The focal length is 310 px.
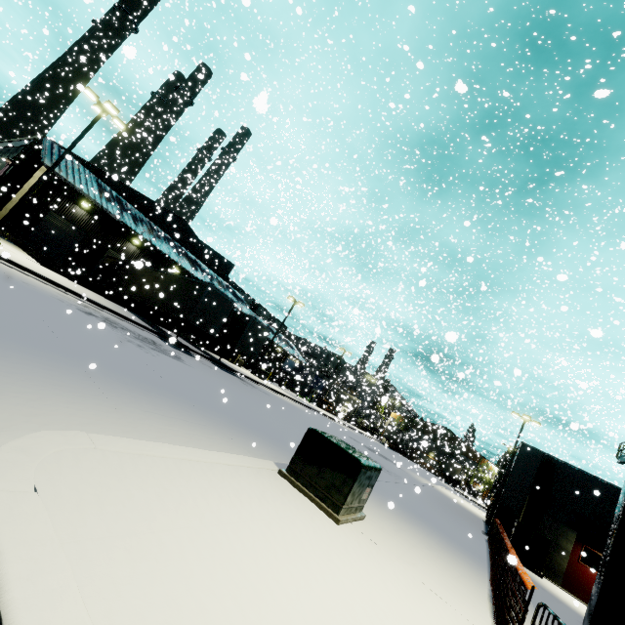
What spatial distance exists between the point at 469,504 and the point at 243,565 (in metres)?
36.2

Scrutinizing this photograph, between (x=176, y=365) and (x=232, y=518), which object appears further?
(x=176, y=365)

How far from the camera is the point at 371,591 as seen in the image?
378 cm

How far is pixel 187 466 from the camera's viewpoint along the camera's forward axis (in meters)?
4.21

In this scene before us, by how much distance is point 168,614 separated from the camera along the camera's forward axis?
2.04 m

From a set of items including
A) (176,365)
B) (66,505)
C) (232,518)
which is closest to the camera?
(66,505)

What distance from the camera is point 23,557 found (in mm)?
1840

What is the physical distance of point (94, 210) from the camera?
89.1ft

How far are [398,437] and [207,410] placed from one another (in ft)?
200

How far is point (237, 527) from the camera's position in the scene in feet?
11.4

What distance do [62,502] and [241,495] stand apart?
7.74 feet

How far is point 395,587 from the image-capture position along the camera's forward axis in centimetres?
427

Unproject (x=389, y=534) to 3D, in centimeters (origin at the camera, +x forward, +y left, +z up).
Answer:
(646, -159, -460)

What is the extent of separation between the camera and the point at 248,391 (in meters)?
19.8

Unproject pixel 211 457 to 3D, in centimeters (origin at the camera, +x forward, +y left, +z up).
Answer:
(491, 159, -228)

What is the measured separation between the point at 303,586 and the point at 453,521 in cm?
1350

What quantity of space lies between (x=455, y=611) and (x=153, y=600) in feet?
15.7

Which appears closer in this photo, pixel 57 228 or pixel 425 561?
pixel 425 561

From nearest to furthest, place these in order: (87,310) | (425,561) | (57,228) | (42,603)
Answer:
(42,603), (425,561), (87,310), (57,228)

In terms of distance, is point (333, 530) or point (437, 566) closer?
point (333, 530)

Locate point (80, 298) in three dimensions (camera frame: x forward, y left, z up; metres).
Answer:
(16.38, 12.15, 0.74)

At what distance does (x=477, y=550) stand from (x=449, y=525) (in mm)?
1623

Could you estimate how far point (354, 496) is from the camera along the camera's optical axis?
229 inches
